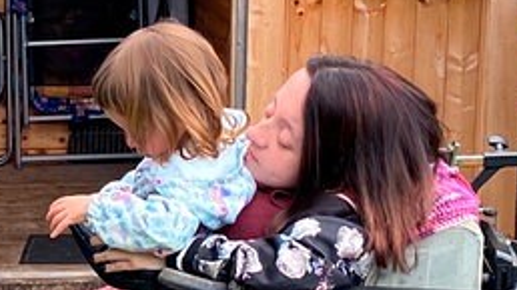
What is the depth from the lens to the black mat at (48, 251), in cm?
377.0
